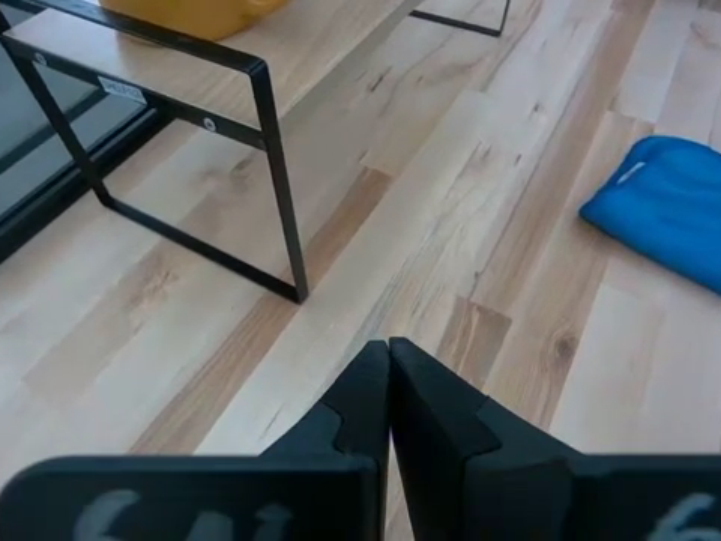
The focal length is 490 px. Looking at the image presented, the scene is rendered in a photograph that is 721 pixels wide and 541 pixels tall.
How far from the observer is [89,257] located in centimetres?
37.2

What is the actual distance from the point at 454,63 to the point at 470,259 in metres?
0.26

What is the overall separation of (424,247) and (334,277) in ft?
0.24

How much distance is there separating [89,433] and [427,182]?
31.1 cm

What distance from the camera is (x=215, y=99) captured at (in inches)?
9.42

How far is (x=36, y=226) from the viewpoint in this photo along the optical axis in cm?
38.2

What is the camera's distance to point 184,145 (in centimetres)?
44.8

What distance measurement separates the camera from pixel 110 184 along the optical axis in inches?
16.50

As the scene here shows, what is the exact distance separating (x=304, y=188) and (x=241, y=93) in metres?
0.17

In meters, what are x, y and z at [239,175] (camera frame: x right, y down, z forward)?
(-0.106, -0.084, 0.424)

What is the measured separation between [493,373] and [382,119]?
0.27m

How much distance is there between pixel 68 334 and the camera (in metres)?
0.33

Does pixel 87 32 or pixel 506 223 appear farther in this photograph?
pixel 506 223

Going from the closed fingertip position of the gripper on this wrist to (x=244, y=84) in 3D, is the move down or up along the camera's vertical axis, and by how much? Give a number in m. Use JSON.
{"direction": "up", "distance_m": 0.115}

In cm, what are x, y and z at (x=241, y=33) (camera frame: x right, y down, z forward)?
(-6.9, -13.6, 27.6)

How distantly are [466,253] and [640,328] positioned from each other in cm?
12.7

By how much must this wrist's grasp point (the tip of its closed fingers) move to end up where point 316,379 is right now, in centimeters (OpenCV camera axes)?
(-3.4, 5.0, 20.3)

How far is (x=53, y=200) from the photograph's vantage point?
0.39 m

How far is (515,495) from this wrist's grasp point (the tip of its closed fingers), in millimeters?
65

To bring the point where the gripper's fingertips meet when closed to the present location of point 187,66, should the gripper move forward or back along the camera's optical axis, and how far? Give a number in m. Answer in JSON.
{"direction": "forward", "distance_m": 0.147}

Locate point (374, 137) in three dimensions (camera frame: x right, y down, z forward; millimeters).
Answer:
(13, -122, 450)

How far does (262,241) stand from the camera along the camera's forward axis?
14.96 inches

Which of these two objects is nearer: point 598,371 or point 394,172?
point 598,371

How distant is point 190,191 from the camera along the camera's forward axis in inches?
16.27

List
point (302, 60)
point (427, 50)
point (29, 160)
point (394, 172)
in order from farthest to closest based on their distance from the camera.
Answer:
point (29, 160)
point (427, 50)
point (394, 172)
point (302, 60)

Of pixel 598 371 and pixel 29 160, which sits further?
pixel 29 160

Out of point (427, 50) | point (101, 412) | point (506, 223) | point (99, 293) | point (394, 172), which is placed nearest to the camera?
point (101, 412)
